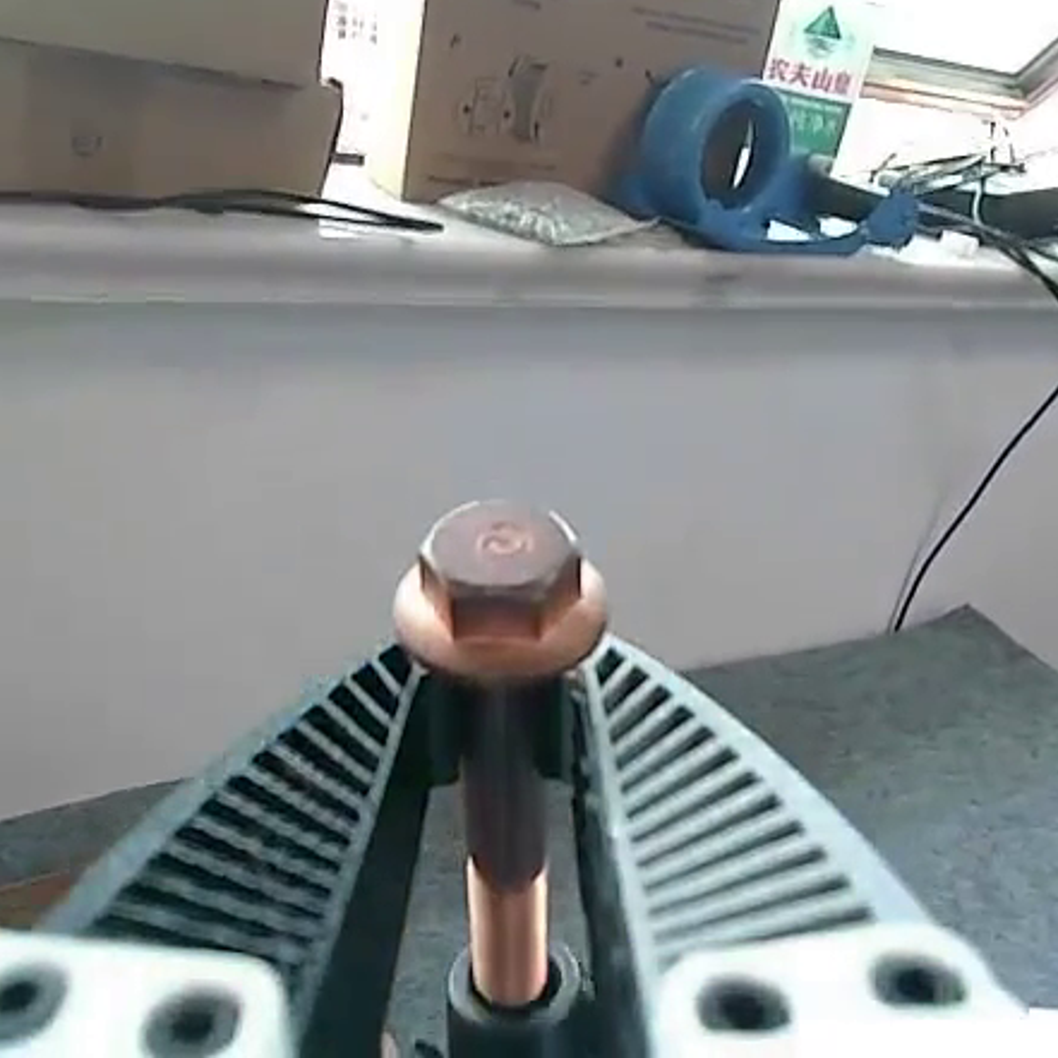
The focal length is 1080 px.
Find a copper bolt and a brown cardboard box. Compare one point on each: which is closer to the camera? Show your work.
Copper bolt: at (500, 603), depth ≈ 10.7 cm
Brown cardboard box: at (555, 13), depth ≈ 46.4 cm
Comparison: 10.7 < 46.4
Closer to the camera: copper bolt
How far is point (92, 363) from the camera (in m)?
0.392
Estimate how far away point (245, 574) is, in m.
0.462
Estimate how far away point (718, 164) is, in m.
0.521
